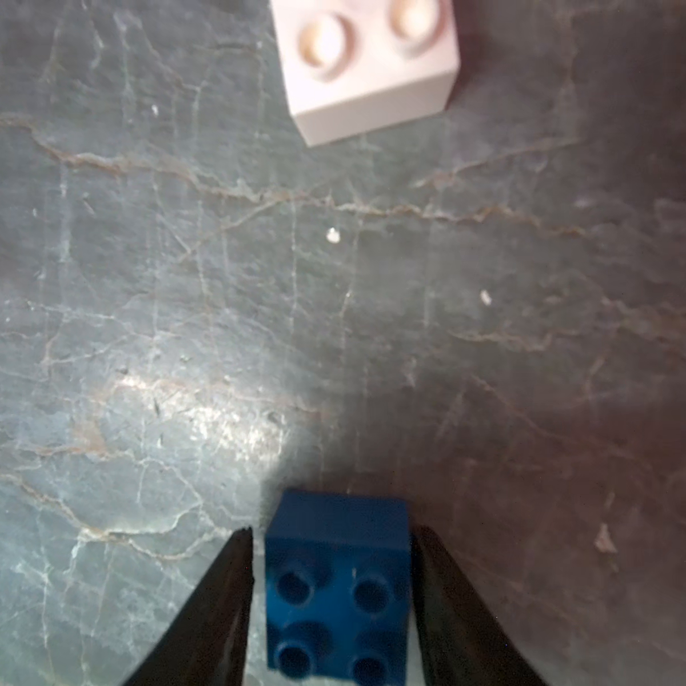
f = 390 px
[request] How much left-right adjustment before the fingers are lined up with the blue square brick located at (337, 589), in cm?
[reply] 0.2 to the right
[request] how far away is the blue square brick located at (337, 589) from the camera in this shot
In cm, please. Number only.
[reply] 8.3
